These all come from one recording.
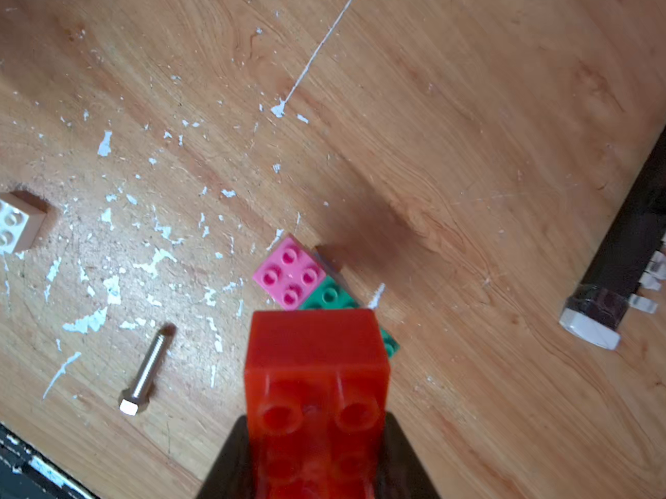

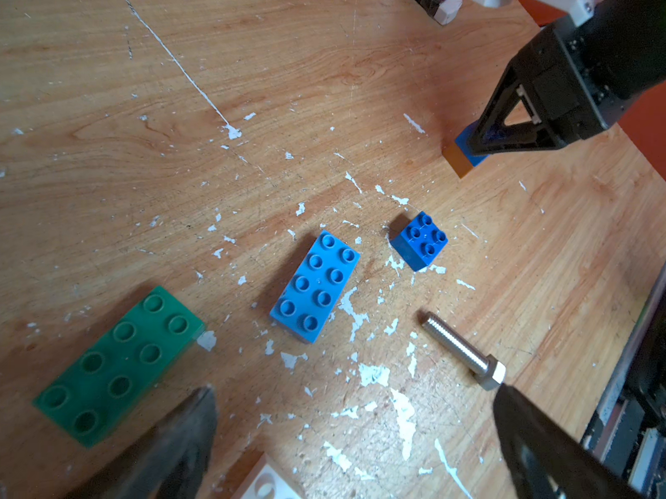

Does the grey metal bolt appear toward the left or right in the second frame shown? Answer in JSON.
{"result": "right"}
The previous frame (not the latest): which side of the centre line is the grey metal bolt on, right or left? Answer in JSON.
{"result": "left"}
